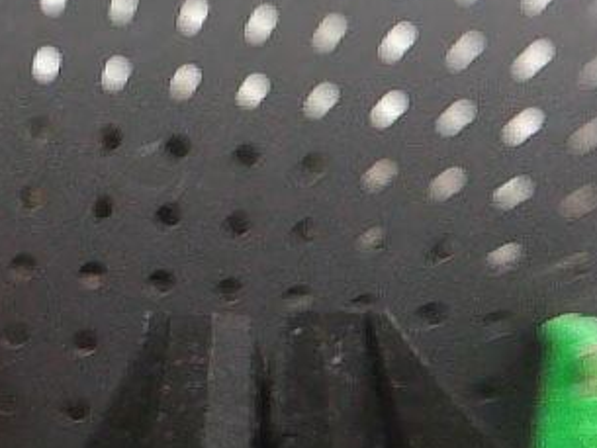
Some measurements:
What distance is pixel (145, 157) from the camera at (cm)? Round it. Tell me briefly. The estimated depth of pixel (145, 157) from the camera is 22 cm.
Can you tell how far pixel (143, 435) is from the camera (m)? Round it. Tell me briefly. The estimated depth of pixel (143, 435) from the camera is 0.09 m.
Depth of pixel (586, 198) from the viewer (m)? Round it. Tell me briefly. The estimated depth of pixel (586, 198) from the camera is 0.23 m.
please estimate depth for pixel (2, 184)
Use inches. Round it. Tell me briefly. Pixel (2, 184) has a depth from the camera of 9 in.
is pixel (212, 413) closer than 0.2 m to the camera Yes.
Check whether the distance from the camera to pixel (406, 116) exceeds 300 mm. No.
